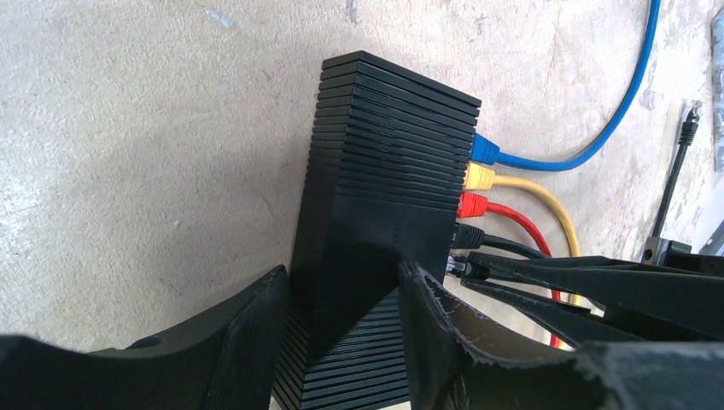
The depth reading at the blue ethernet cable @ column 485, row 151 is 18.1 centimeters.
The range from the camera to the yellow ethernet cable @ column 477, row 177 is 18.2 centimeters.
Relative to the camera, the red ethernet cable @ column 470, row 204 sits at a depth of 18.3 centimeters.
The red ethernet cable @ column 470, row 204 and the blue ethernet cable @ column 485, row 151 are 2.7 centimeters apart.
